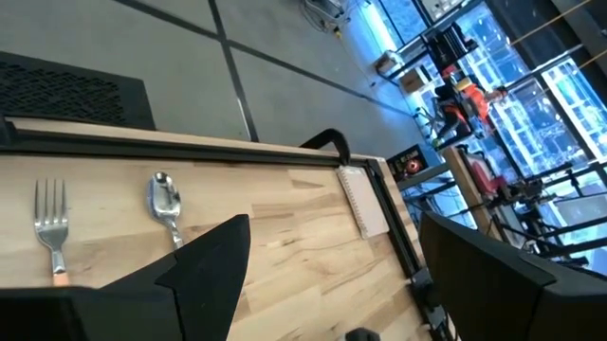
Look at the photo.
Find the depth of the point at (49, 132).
About 1.0ft.
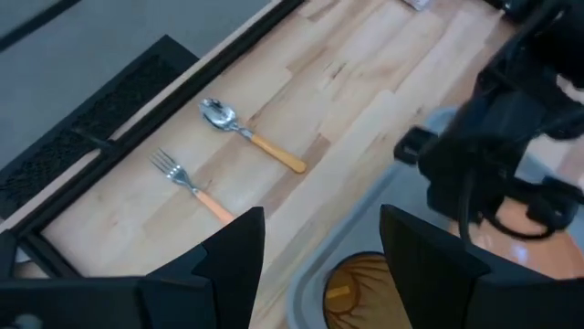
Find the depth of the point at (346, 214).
About 1.5ft.
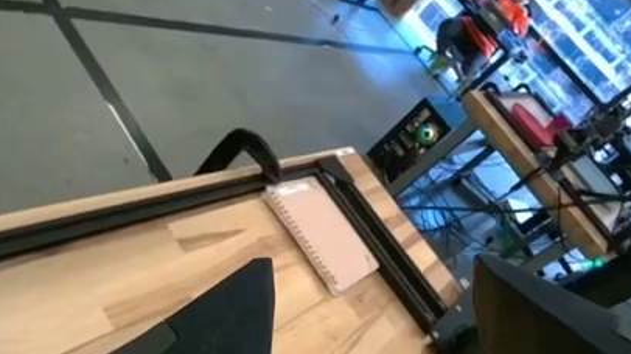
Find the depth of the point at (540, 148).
About 6.6ft.
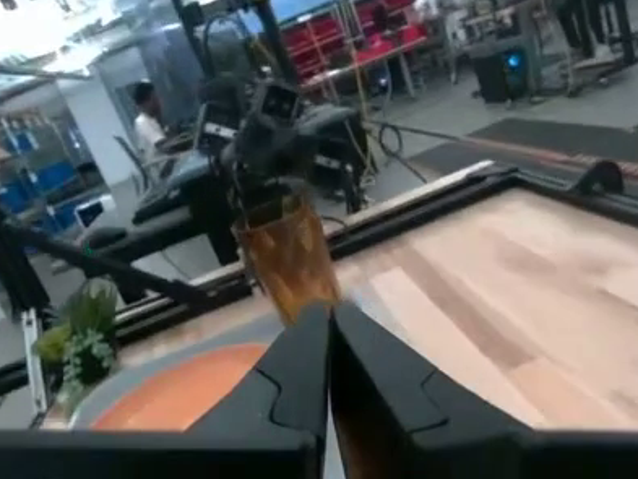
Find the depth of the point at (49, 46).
About 14.6ft.
